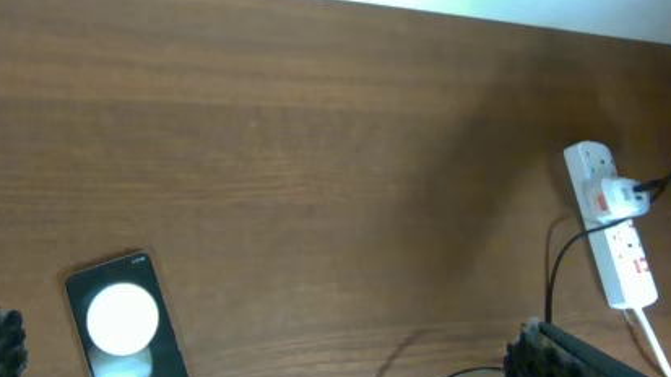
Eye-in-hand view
(1) What distance along the pointing axis separates the jaws from the phone, in millimeters? Answer in a sentence.
Solution: The axial distance from the jaws to the phone is 248 mm.
(2) Is the phone further left than the gripper is? Return a boolean.
Solution: true
